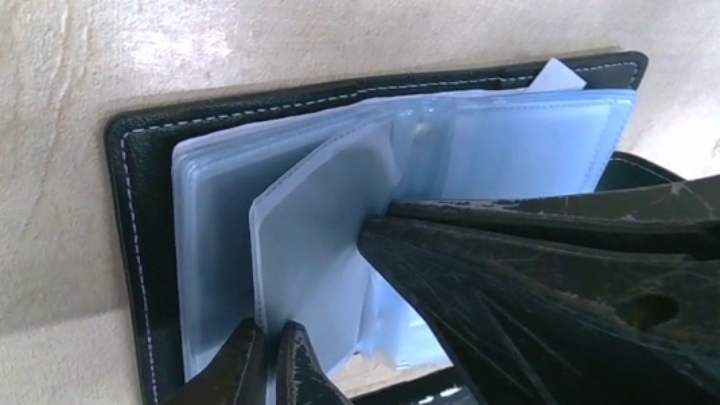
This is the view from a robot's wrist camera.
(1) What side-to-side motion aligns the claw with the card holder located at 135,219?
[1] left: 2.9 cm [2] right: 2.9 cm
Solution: [1]
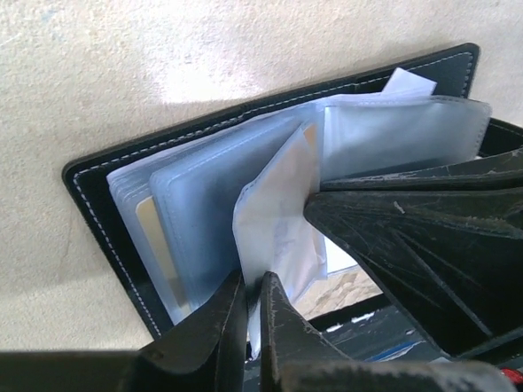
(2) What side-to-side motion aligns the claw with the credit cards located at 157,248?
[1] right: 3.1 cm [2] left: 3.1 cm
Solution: [2]
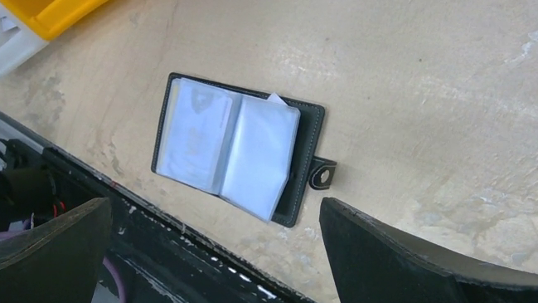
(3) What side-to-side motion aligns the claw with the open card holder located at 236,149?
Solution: right: 1.8 cm
